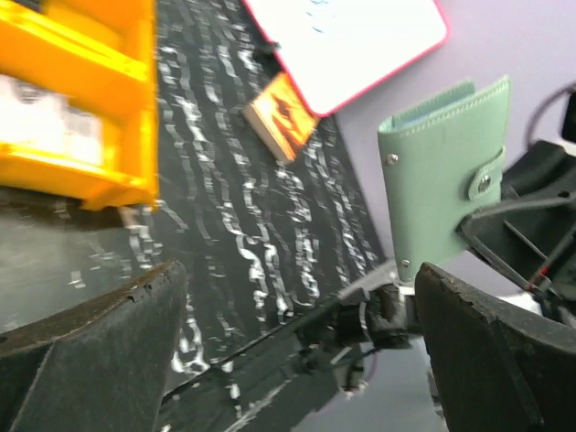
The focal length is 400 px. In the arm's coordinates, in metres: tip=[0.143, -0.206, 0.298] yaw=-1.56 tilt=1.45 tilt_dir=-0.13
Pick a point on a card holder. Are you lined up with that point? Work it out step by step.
Card holder: at (440, 141)
Going straight down, the gripper lands at: (22, 356)
Error right in the picture ≈ 0.055 m
Error up in the picture ≈ 0.075 m
Picture right, in the arm's axes = (cos(yaw), sin(yaw)) = (cos(-1.56), sin(-1.56)) = (0.011, -1.000)
Picture up, in the arm's axes = (-sin(yaw), cos(yaw)) = (1.000, 0.011)
Move = error right × picture right + error up × picture up = 0.055 × (0.011, -1.000) + 0.075 × (1.000, 0.011) = (0.076, -0.054) m
Goal = tip + move = (0.143, -0.206) + (0.076, -0.054) = (0.219, -0.260) m
Length of the move = √(0.076² + (-0.054)²) = 0.093 m
Lined up (within 0.02 m)? 0.093 ≥ 0.02, so no
